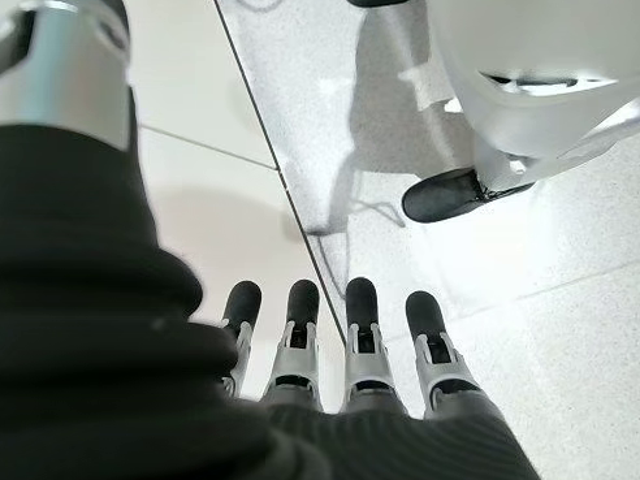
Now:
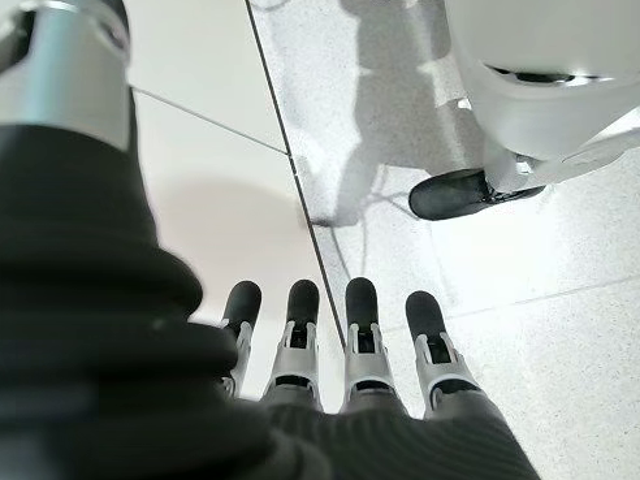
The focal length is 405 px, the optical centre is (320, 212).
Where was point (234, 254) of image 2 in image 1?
[234, 279]
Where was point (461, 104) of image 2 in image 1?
[448, 108]
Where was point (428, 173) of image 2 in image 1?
[418, 177]
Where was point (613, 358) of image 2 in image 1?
[620, 345]
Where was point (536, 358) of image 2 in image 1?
[544, 352]
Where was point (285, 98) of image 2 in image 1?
[268, 112]
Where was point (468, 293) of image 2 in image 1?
[471, 292]
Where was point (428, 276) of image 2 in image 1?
[427, 276]
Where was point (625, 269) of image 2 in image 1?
[622, 255]
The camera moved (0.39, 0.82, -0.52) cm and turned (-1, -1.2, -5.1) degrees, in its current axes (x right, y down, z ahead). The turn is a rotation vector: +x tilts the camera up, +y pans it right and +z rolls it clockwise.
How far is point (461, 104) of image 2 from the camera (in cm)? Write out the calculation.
Same point in image 1: (448, 108)
Lens distortion: small
Without the rotation = (448, 108) rotated by (1, 1.2, 5.1) degrees = (467, 112)
Disparity in y = 112 - 104 = 8 px, too small to triangulate
Estimated depth ~ 59.9 cm
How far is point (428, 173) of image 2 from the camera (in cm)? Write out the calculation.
Same point in image 1: (418, 177)
Lens distortion: small
Without the rotation = (418, 177) rotated by (1, 1.2, 5.1) degrees = (430, 179)
Disparity in y = 179 - 173 = 6 px, too small to triangulate
Estimated depth ~ 60.4 cm
